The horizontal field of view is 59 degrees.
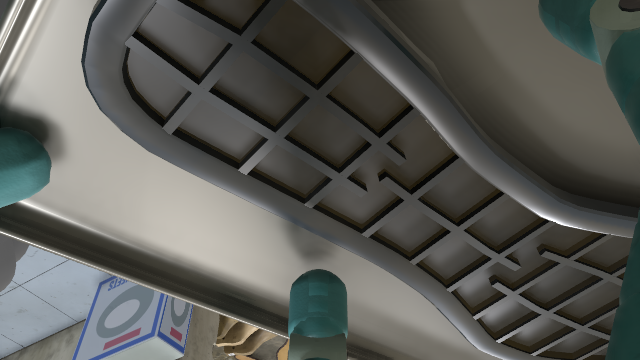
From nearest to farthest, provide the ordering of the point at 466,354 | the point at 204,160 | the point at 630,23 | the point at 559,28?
the point at 630,23, the point at 559,28, the point at 204,160, the point at 466,354

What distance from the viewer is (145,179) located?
6.29 inches

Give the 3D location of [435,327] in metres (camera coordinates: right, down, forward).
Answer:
(0.045, 0.057, 0.220)

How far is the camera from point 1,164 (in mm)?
133

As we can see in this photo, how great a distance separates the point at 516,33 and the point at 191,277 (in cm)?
12.4

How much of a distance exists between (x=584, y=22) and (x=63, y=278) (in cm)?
169.8

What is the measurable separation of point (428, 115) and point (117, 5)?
0.070 meters

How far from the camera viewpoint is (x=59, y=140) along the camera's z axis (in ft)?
0.488

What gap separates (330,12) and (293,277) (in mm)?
107

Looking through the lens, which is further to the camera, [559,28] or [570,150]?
[570,150]

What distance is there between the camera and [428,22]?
134 mm

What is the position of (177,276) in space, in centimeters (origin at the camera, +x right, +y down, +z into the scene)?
(-4.7, 3.1, 18.5)

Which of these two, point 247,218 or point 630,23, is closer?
point 630,23

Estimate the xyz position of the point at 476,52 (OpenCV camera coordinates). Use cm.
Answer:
(3.9, -3.2, 14.1)

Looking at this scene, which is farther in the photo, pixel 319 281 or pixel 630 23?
pixel 319 281

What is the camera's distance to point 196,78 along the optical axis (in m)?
0.120

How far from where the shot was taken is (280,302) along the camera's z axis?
0.202m

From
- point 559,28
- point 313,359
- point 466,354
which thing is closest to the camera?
point 559,28

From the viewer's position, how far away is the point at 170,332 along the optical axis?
1322mm

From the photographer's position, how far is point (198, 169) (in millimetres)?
134

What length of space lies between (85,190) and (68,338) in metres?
1.749

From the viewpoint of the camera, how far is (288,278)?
194mm

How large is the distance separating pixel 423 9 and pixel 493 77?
2.8 cm
